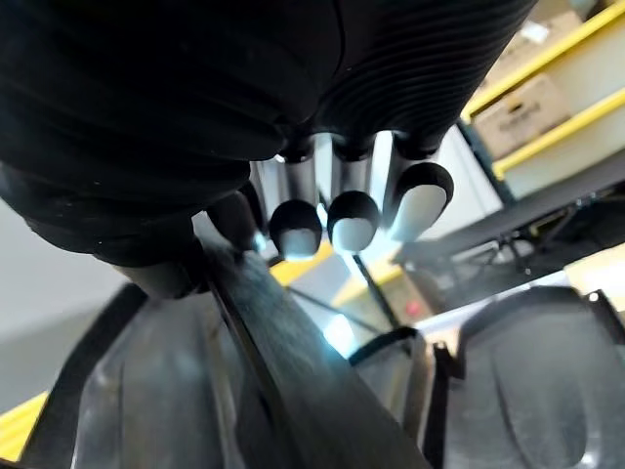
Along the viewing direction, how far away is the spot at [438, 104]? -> 81 mm
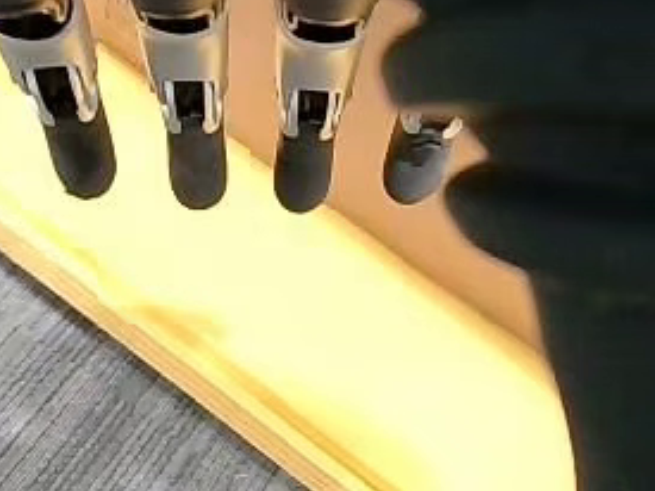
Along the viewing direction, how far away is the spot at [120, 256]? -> 429 mm
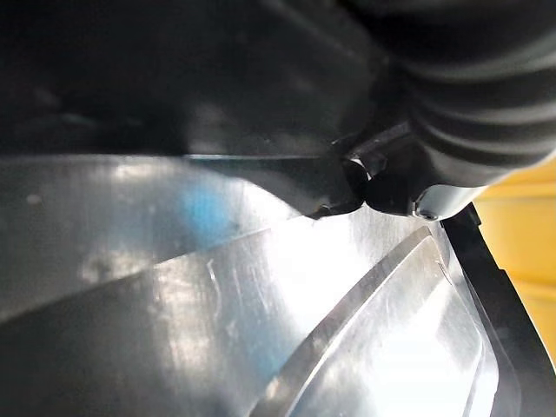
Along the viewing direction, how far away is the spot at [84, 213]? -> 77 mm
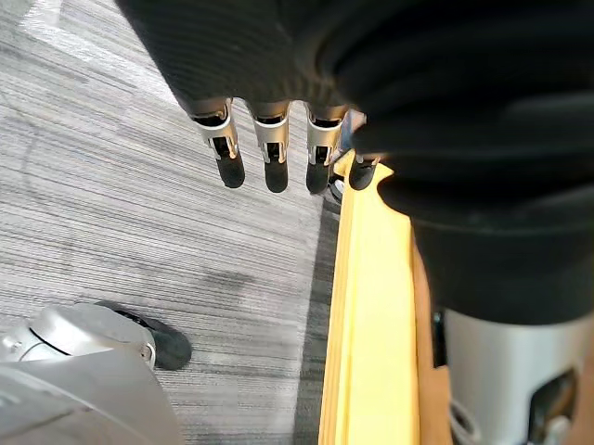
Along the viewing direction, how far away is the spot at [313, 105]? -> 94 mm
